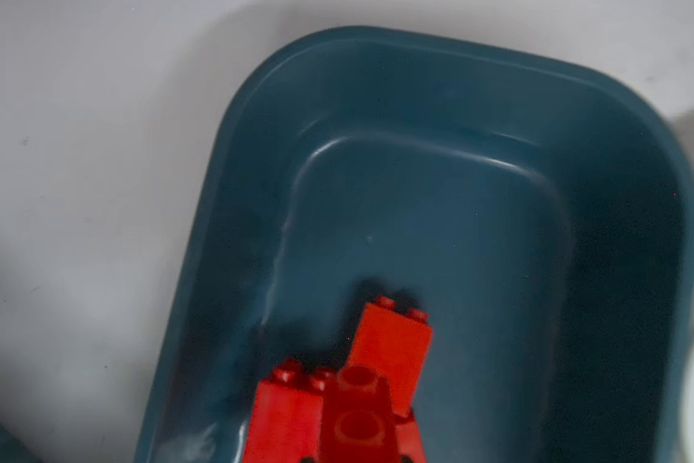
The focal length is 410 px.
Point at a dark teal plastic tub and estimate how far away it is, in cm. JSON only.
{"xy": [471, 179], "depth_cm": 19.8}
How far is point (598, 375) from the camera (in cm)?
15.8
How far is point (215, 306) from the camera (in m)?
0.16
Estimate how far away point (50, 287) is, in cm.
21.3
